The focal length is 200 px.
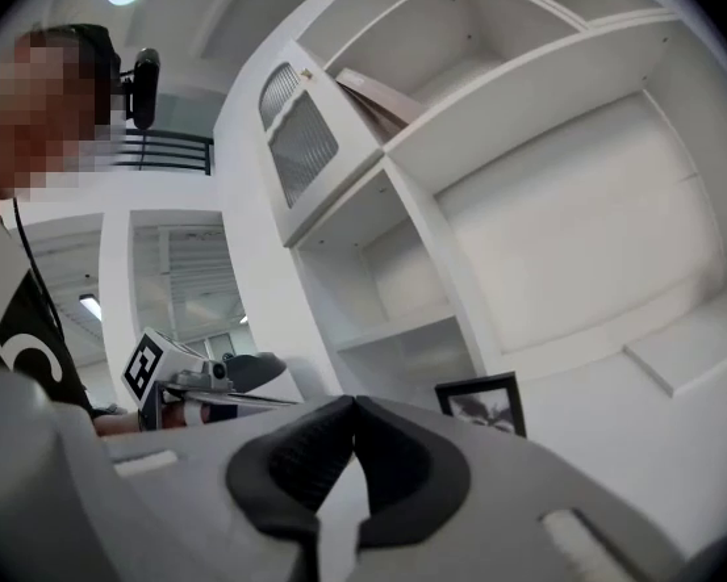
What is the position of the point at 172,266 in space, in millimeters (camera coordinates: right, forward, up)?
(-2525, 1997, 359)

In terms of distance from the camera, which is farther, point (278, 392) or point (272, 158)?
point (278, 392)

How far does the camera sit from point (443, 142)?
285 mm

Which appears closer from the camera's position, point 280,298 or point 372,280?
point 372,280

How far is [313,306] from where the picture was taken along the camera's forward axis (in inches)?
17.10

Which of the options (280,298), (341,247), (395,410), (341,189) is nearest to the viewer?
(395,410)

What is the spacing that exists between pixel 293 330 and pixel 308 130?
858 mm

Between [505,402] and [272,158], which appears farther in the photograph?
[272,158]

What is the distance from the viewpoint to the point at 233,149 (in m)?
1.232

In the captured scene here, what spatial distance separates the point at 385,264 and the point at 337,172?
12.61 inches

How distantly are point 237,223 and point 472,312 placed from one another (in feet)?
5.128

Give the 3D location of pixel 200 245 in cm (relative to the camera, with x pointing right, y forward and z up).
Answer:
(-199.9, 199.1, 58.8)

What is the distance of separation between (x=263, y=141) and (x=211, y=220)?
5.127 feet

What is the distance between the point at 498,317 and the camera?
42.7cm

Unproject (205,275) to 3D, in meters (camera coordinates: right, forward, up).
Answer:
(-2.511, 2.646, 0.273)

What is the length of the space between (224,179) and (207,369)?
194.0 cm

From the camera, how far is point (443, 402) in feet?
0.857

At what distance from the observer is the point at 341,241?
0.500 metres

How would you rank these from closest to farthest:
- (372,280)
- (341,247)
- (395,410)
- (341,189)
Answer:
1. (395,410)
2. (341,189)
3. (341,247)
4. (372,280)

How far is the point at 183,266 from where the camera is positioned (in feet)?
7.029

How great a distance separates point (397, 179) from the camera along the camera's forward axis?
0.277m

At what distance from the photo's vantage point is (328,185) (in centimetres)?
33.7

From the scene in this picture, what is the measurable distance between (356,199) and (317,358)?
746 millimetres
